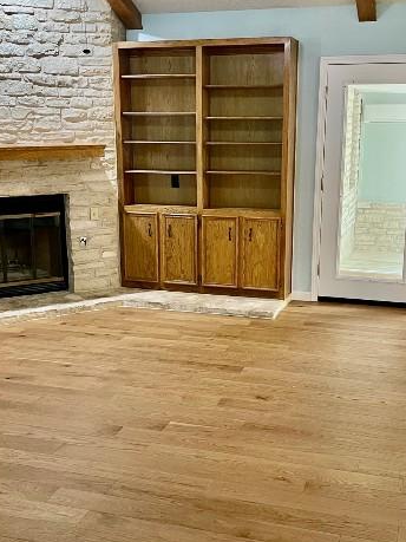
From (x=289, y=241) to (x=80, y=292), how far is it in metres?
2.01

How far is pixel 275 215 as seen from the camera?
211 inches

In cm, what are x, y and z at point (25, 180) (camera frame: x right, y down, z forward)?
(-153, -78, 523)

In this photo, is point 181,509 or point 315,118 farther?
point 315,118

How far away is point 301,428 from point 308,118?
10.3 feet

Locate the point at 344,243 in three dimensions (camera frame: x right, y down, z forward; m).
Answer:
(1.30, -0.25, 5.51)

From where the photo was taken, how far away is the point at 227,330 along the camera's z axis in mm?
4830

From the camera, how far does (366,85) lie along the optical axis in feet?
17.0

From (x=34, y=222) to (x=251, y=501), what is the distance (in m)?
3.70

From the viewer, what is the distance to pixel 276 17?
17.5 ft

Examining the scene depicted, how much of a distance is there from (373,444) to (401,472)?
0.87ft

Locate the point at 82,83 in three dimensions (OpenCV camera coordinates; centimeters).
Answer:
(-108, -167, 539)

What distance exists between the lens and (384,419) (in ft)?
10.7

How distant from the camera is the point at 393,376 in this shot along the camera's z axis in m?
3.85

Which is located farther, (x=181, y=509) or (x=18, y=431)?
(x=18, y=431)

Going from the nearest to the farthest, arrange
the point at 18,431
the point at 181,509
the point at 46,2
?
the point at 181,509, the point at 18,431, the point at 46,2

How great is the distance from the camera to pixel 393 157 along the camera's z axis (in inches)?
206

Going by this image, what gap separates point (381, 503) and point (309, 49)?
4.02 m

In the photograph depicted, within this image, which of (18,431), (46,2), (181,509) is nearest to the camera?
(181,509)

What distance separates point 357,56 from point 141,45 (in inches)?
74.9

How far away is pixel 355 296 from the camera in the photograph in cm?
554

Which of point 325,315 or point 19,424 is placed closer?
point 19,424

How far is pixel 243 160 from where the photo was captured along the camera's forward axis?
567 centimetres
